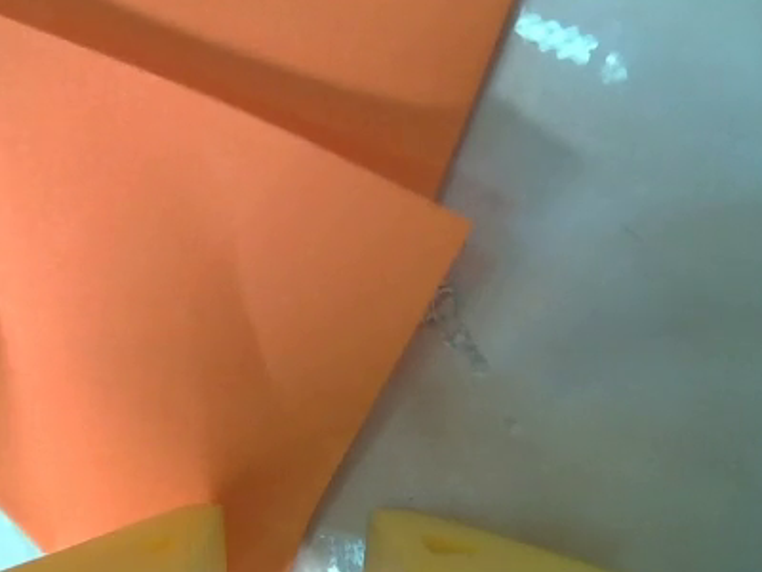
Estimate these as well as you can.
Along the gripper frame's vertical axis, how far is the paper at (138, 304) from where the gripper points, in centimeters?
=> Up 2.6 cm.
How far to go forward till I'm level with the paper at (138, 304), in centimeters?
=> 1.4 cm.
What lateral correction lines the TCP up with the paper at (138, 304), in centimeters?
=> Left 2.1 cm.
